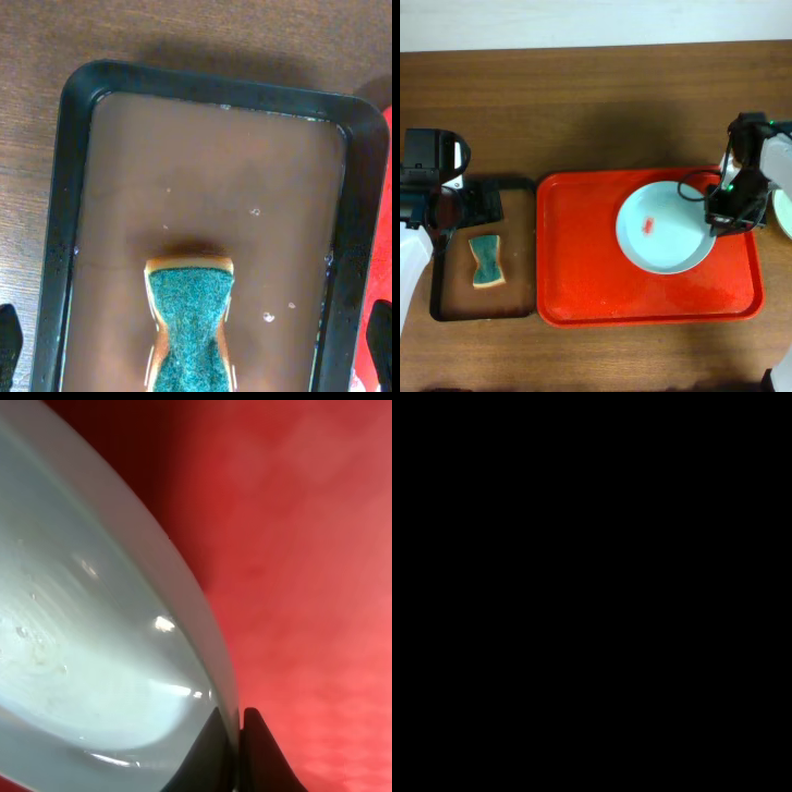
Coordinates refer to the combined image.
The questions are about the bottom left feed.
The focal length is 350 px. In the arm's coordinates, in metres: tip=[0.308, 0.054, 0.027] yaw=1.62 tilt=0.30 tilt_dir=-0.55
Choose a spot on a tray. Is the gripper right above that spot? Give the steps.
Tray: at (358, 564)
Spot straight below the gripper: (254, 629)
Error right in the image ≈ 0.029 m
Error up in the image ≈ 0.031 m
Image right, in the arm's axes = (cos(yaw), sin(yaw)) = (cos(1.62), sin(1.62)) = (-0.049, 0.999)
Image up, in the arm's axes = (-sin(yaw), cos(yaw)) = (-0.999, -0.049)
Move = error right · image right + error up · image up = 0.029 · (-0.049, 0.999) + 0.031 · (-0.999, -0.049) = (-0.032, 0.027) m
Goal = tip + move = (0.308, 0.054) + (-0.032, 0.027) = (0.276, 0.081) m
Length of the move = √((-0.032)² + 0.027²) = 0.042 m
Lined up (within 0.02 m)? 0.042 ≥ 0.02, so no
